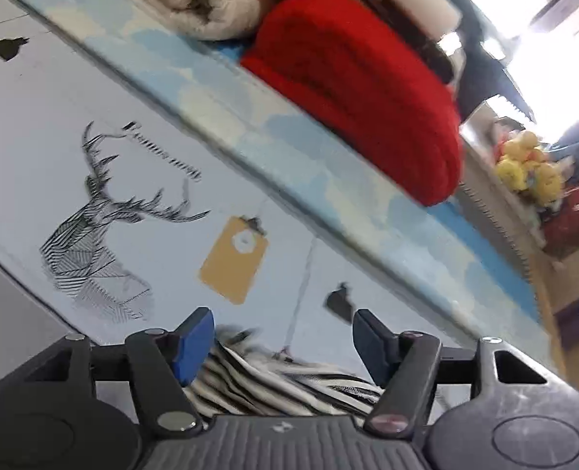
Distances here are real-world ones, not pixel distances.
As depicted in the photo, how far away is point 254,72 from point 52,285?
0.592m

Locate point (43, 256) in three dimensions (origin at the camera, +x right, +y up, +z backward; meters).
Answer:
(-0.218, -0.020, -0.269)

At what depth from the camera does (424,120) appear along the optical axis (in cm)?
68.6

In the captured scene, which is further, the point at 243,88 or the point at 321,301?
the point at 243,88

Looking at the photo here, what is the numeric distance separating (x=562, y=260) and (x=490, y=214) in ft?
1.665

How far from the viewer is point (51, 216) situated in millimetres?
292

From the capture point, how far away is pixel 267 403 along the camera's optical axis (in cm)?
32.5

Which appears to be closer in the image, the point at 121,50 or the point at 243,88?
the point at 121,50

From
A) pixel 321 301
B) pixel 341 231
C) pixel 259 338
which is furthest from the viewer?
pixel 341 231

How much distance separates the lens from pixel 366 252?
1.969ft

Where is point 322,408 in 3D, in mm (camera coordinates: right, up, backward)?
(35, -180, -345)

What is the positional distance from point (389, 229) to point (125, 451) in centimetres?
67.4

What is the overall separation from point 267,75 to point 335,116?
0.167 meters

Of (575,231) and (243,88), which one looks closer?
(243,88)

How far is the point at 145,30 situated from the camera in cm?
55.0

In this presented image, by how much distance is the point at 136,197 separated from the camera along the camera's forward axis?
0.371 metres

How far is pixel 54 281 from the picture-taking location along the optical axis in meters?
0.266

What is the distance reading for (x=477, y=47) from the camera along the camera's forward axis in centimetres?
74.2

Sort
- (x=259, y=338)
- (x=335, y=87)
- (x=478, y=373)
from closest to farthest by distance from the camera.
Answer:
(x=478, y=373)
(x=259, y=338)
(x=335, y=87)

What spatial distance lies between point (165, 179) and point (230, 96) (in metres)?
0.257

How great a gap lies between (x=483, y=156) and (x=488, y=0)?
3.631 feet

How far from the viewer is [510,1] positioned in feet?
4.804

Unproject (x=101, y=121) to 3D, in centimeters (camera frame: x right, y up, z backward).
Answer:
(-23.2, 13.9, -39.0)
